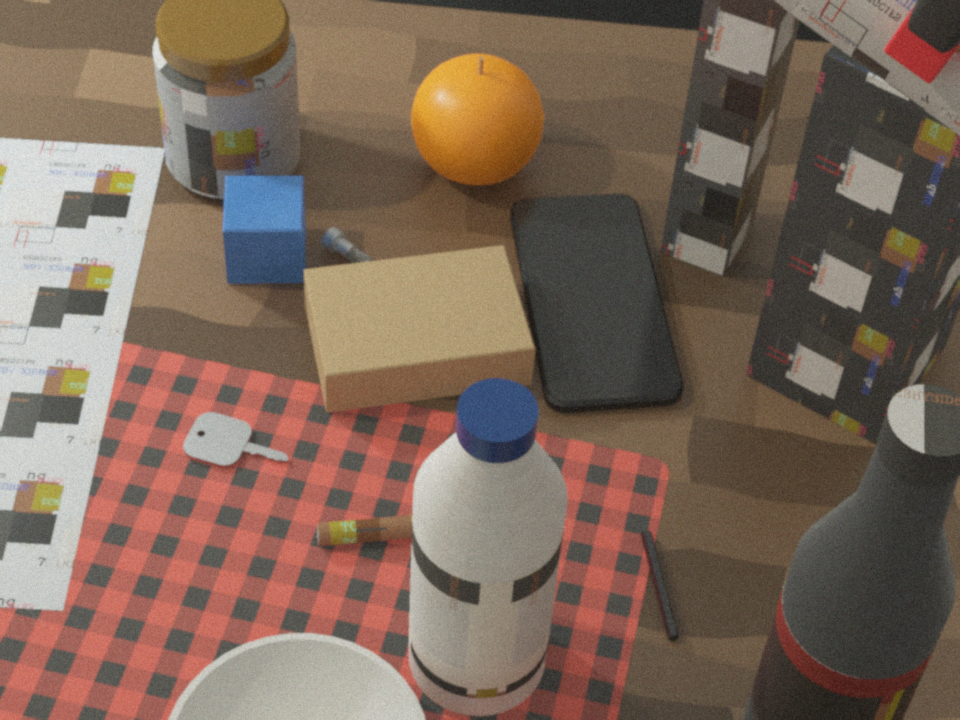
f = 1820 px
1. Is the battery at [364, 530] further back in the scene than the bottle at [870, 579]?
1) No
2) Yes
2
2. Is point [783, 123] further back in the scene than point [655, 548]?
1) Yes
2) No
1
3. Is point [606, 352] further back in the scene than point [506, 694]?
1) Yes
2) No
1
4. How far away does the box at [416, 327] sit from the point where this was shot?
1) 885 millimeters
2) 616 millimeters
1
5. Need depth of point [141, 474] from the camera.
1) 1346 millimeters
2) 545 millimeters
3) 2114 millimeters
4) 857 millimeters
4
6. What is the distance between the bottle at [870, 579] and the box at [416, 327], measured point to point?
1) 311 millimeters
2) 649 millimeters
1
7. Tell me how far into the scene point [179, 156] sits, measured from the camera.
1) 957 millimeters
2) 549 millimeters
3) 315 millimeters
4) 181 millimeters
1
